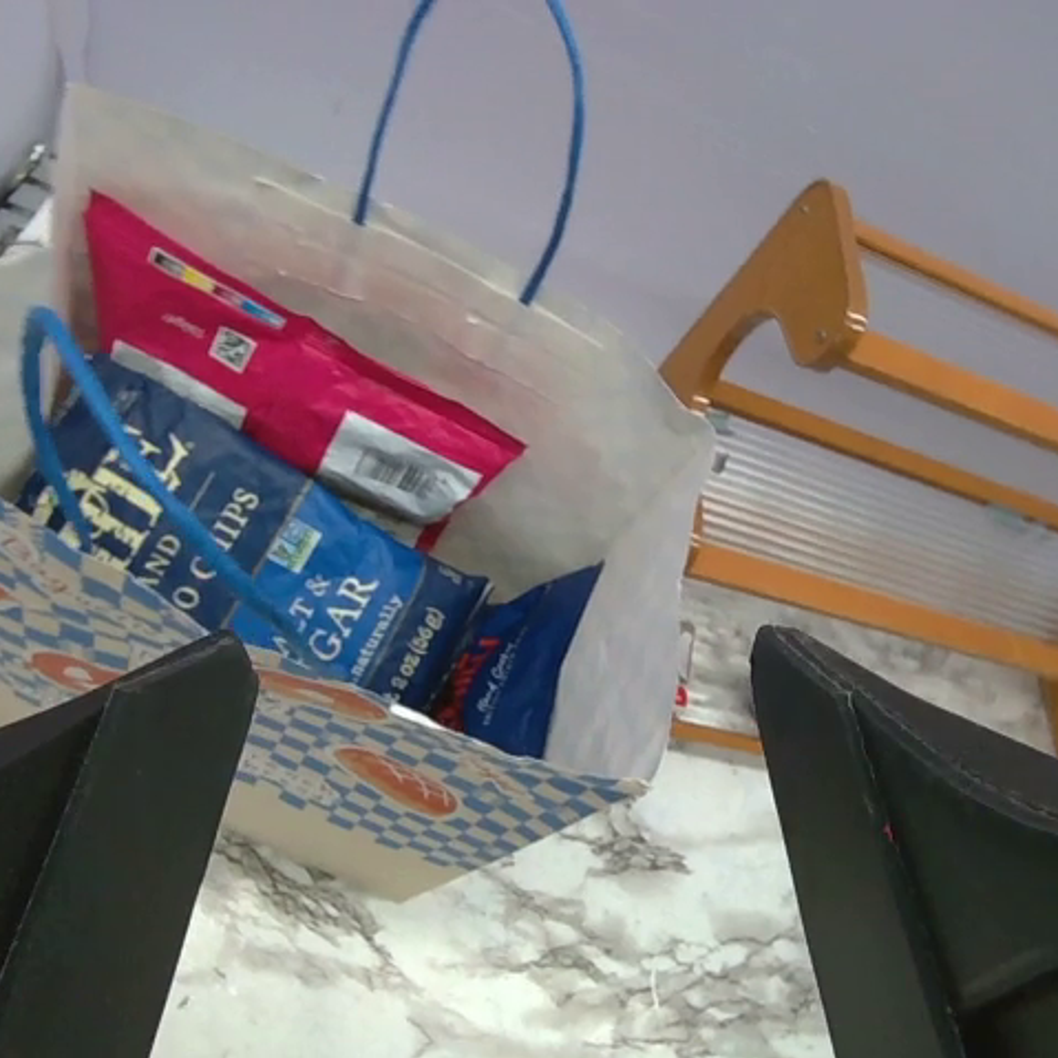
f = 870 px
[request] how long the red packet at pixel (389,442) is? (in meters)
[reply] 0.180m
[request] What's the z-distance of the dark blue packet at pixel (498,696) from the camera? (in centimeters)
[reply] 39.6cm
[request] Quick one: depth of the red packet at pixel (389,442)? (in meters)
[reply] 0.376m
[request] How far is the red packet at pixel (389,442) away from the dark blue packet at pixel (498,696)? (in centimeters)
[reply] 12.4cm
